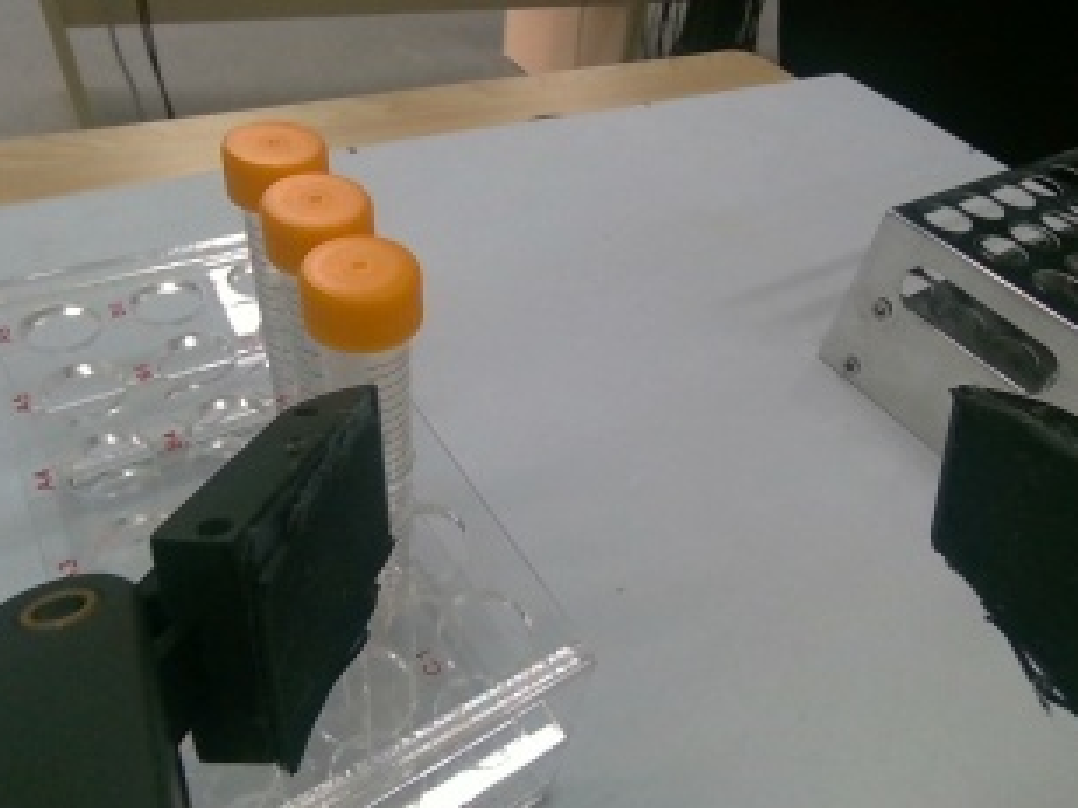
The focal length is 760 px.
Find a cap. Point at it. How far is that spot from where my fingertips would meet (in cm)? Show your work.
Where the fingertips would meet: pixel (651, 433), depth ≈ 11.2 cm
Cap: pixel (313, 204), depth ≈ 14.2 cm
Forward = object depth - fingertip depth = 14.2 - 11.2 = 3.0 cm
Right of the fingertips ≈ -6.1 cm
Down from the fingertips ≈ -4.2 cm
Straight-line distance = √(forward² + right² + down²) = √(3.0² + (-6.1)² + (-4.2)²) = 8.0 cm
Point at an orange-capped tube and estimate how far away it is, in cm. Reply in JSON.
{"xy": [358, 271], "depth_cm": 13.0}
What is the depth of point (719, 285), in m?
0.361
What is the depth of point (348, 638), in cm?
8.3
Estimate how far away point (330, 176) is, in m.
0.148
